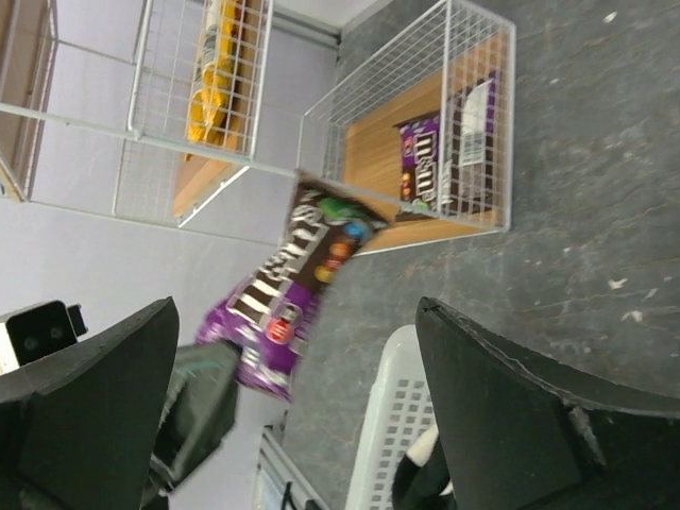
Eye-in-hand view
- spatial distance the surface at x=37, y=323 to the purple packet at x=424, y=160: 376 millimeters
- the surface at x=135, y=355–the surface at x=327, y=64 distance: 821 millimeters
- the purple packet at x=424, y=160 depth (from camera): 485 millimeters
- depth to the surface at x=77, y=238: 659 millimeters
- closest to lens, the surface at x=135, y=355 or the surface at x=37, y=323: the surface at x=135, y=355
